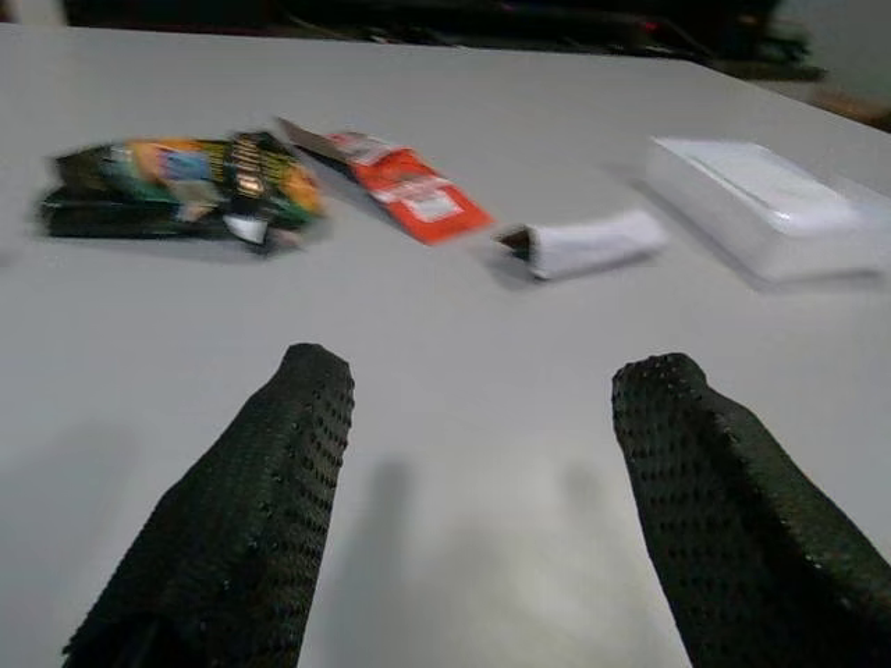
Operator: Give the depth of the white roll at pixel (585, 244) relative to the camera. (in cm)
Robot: about 27.7 cm
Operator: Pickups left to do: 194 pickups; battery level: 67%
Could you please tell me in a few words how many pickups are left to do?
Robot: 194 pickups
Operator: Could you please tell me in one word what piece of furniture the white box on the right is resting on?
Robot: Table
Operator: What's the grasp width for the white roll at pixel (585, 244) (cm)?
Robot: about 2.4 cm
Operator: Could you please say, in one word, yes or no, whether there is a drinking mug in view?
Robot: No
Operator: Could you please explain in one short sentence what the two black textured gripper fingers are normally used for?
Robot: They are used for grasping and holding objects.
